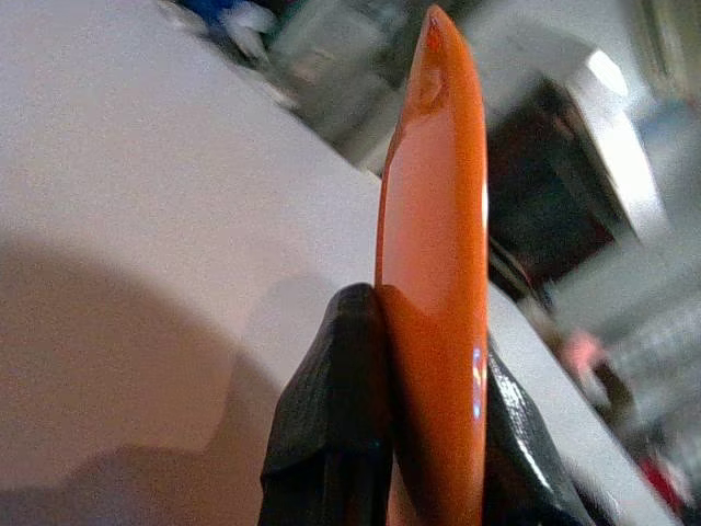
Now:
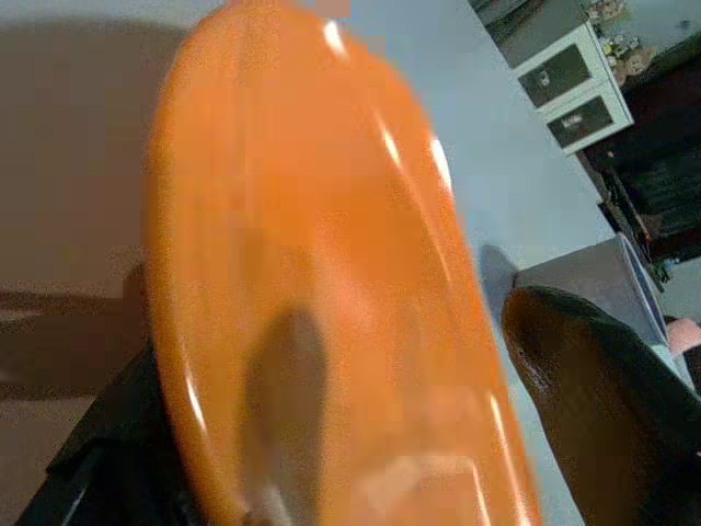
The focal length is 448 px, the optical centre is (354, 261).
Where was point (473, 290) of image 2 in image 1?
hidden
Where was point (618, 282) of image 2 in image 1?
hidden
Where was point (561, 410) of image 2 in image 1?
on the gripper
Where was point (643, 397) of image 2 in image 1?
on the gripper
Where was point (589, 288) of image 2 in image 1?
hidden
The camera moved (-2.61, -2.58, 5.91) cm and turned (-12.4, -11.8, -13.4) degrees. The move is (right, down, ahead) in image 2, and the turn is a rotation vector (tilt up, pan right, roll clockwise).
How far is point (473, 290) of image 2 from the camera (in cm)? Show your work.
Same point in image 1: hidden, so can't triangulate
Depth by eye ≈ 22.4 cm
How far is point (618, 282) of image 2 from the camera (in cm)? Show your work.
Same point in image 1: hidden, so can't triangulate
Depth by eye ≈ 30.2 cm
